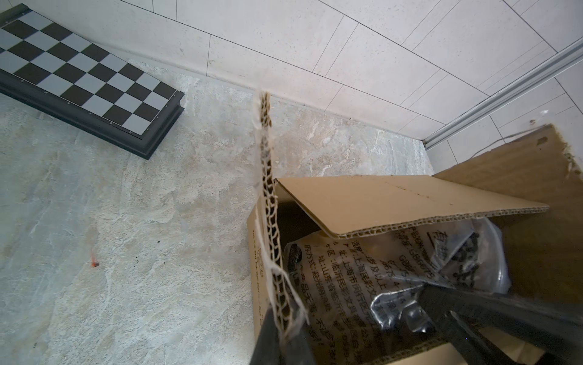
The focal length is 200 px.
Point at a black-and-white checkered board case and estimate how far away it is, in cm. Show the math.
Location: (59, 74)
Edge pixels: (60, 118), (99, 47)
Size in the image = sqrt((99 - 60)**2 + (118 - 47)**2) = 81 px
Physical size ~ 12.8 cm
Distance from the camera = focal length * physical size / size in the image = 200 * 12.8 / 81 = 31.6 cm
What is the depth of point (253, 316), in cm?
31.6
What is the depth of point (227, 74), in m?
0.482
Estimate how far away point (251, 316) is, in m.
0.316
